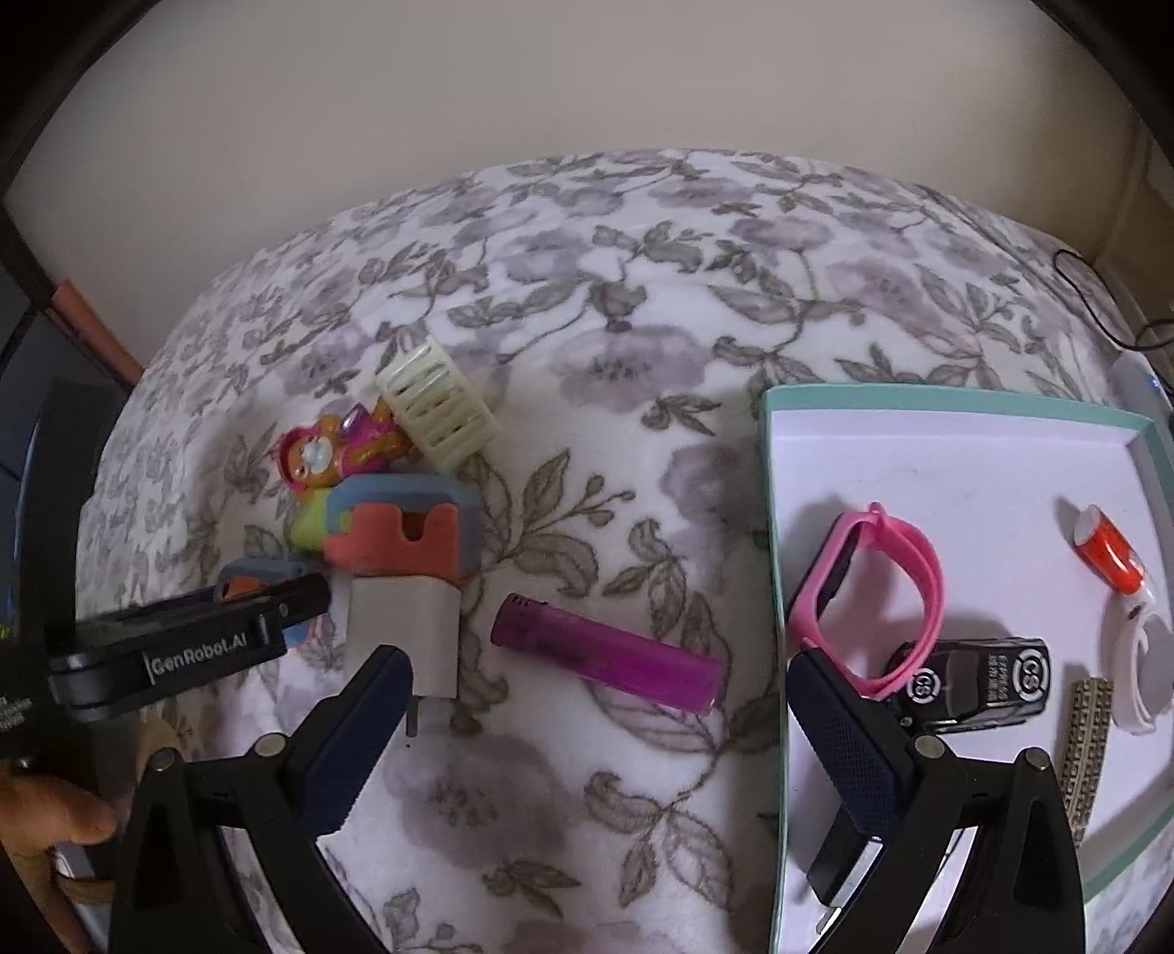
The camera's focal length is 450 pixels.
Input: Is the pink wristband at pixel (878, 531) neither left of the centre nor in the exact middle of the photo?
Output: yes
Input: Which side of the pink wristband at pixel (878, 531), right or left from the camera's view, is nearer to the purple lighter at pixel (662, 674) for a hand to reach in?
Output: left
